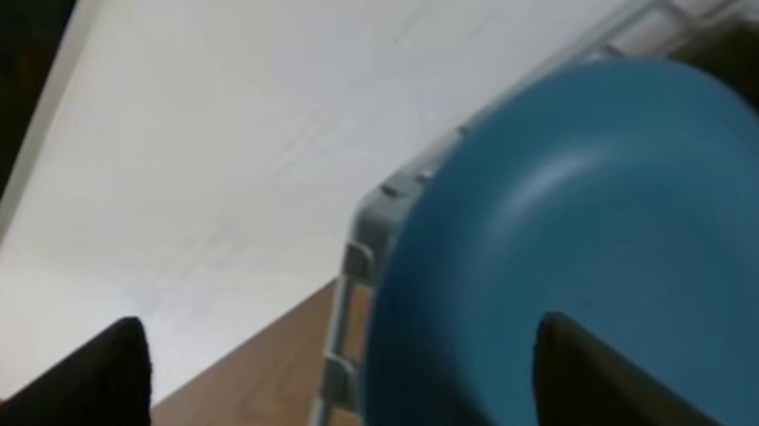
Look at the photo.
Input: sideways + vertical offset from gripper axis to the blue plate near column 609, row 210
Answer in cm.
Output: The gripper should go 12.4cm right and 7.1cm down.
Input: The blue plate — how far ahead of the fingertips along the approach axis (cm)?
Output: Roughly 16.5cm.
